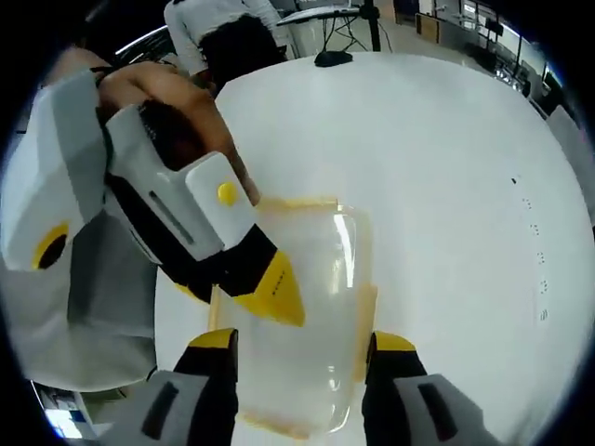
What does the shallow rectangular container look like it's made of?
Clear or translucent plastic
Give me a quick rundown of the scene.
A wrist or gripper camera looks down at a white table, with two yellow-tipped gripper fingers at the bottom edge. On the left, a hand is next to another white and black device with a yellow tip. Someone in a white top and some office or lab furniture are visible in the background.
how far away is the spot located at (367, 316) from the point at (336, 381)
No need to be exact.
Looks like 3 inches.
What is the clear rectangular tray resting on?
It's on the white table.
Measured from the camera, is the point at (347, 281) farther than the point at (273, 78)?
no
